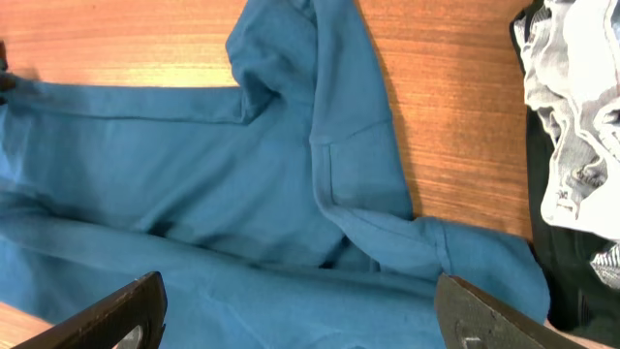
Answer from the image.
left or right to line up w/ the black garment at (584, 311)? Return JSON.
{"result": "right"}

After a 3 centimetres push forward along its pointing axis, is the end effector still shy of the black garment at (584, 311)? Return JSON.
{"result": true}

